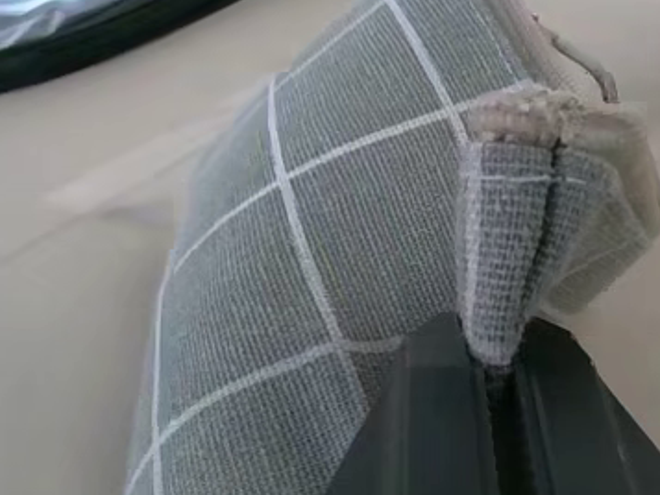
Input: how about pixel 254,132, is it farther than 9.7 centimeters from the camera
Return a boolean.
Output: true
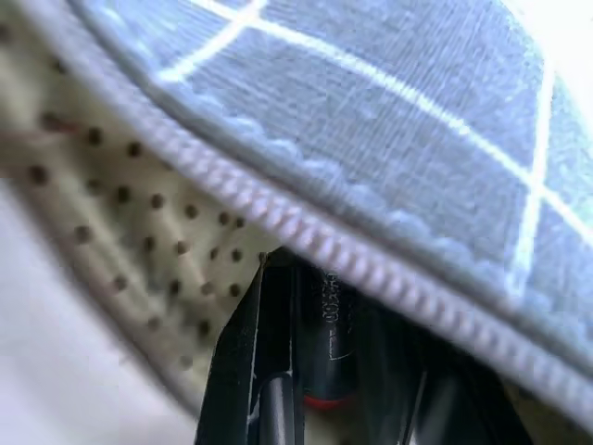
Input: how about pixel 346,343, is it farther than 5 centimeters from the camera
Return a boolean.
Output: true
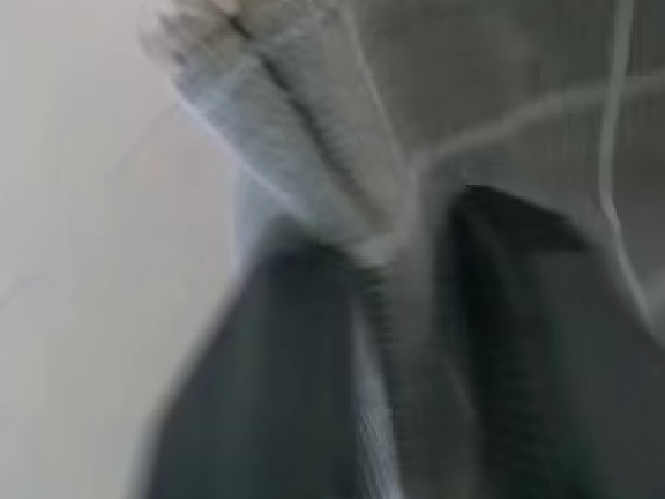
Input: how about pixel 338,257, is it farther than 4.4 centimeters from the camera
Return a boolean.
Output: true
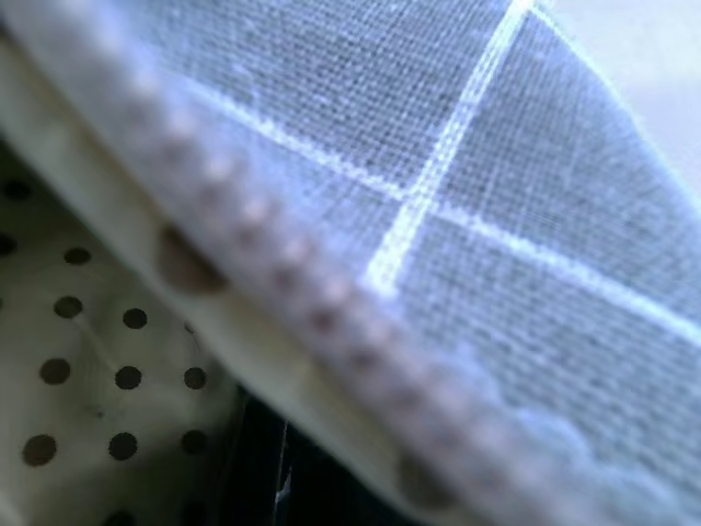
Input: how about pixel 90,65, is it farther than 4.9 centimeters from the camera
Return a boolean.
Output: true
